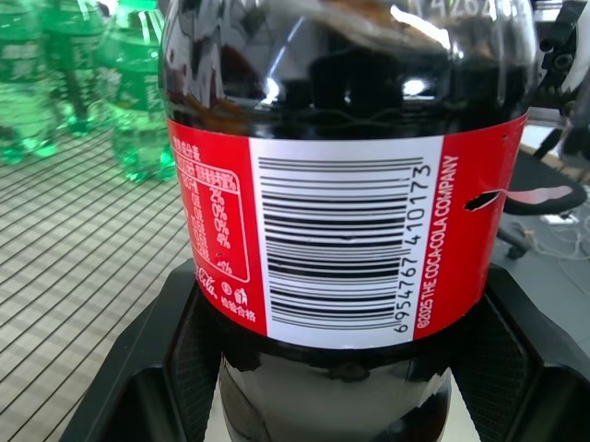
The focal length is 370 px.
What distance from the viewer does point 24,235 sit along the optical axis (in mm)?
262

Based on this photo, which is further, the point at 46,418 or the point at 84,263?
the point at 84,263

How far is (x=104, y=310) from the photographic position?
0.227 metres

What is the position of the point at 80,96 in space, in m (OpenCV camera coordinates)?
(-0.190, -0.113, 0.320)

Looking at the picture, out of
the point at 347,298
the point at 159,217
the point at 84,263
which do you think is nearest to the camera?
the point at 347,298

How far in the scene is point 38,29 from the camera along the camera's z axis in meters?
0.272

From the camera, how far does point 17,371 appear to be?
18.9 cm

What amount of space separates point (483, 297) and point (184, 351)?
5.6 centimetres

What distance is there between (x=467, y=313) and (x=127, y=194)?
12.29 inches

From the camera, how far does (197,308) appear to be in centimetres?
6.9

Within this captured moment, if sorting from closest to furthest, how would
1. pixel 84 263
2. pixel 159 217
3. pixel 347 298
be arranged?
1. pixel 347 298
2. pixel 84 263
3. pixel 159 217

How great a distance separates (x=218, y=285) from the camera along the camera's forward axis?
0.062m

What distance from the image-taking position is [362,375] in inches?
2.38

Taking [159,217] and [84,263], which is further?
[159,217]

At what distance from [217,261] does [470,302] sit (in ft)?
0.147

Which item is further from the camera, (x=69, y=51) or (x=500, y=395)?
(x=69, y=51)

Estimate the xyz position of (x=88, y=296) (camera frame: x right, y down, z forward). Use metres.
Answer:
(-0.133, 0.048, 0.232)

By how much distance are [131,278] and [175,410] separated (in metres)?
0.211

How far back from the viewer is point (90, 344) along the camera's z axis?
0.208m

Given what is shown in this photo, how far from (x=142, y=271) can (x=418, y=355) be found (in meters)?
0.234

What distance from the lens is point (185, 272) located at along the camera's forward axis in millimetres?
76

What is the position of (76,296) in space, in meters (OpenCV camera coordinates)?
(-0.139, 0.047, 0.231)

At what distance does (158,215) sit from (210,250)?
0.265 metres
